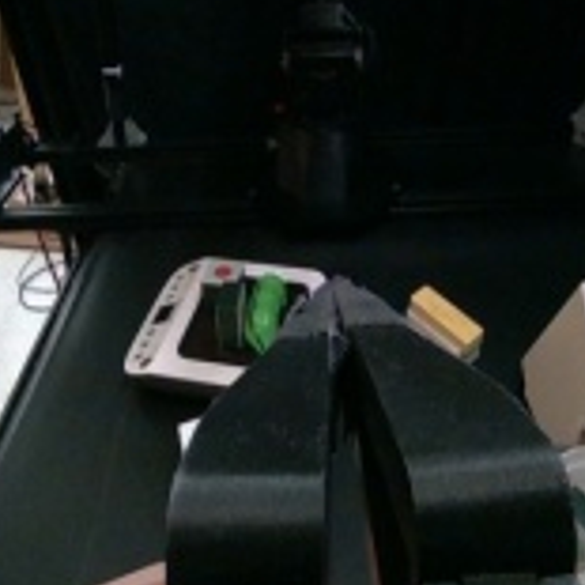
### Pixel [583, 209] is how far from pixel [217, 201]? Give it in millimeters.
502 millimeters

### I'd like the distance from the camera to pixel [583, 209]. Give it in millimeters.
796 millimeters

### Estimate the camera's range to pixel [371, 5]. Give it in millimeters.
810 millimeters

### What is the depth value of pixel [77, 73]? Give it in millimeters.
836 millimeters

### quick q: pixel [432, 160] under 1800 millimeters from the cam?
Yes

